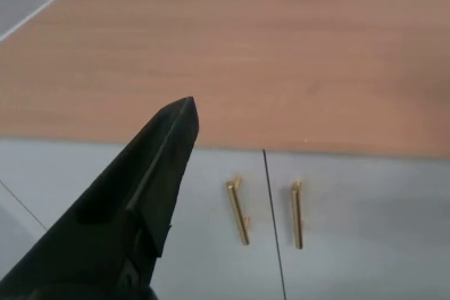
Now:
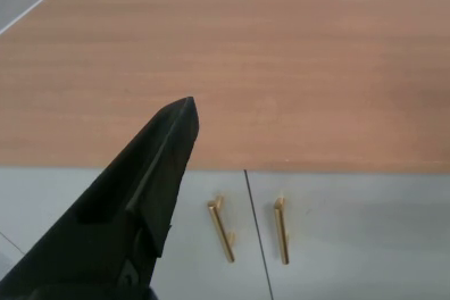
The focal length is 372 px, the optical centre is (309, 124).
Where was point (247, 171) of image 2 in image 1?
[265, 151]
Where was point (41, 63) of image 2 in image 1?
[69, 44]
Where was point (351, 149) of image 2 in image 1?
[369, 133]
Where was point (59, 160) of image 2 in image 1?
[86, 135]
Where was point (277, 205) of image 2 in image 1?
[295, 187]
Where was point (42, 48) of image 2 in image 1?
[70, 31]
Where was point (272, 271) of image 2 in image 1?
[284, 255]
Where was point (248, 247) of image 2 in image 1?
[262, 231]
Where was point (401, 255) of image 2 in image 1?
[414, 245]
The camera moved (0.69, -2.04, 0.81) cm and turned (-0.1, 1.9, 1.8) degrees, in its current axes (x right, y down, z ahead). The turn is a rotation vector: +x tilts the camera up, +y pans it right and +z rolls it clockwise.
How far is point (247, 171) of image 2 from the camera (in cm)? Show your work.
In image 1: (265, 151)
Lens distortion: small
Without the rotation = (265, 151) rotated by (0.1, -1.9, -1.8) degrees = (253, 152)
Shift in y = 152 - 171 = -19 px
Pixels from centre = 152 - 124 = 28 px
Depth = (focal length * move down - pixels from centre * move ahead) / shift = (372 * (-2.04) - 28 * 0.81) / (-19) = (-758.88 - 22.68) / (-19) = -781.56 / (-19) = 41.1 cm
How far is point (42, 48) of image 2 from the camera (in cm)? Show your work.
In image 1: (70, 31)
Lens distortion: small
Without the rotation = (70, 31) rotated by (0.1, -1.9, -1.8) degrees = (49, 36)
Shift in y = 36 - 48 = -12 px
Pixels from centre = 36 - 124 = -88 px
Depth = (focal length * move down - pixels from centre * move ahead) / shift = (372 * (-2.04) - (-88) * 0.81) / (-12) = (-758.88 - (-71.28)) / (-12) = -687.6 / (-12) = 57.3 cm
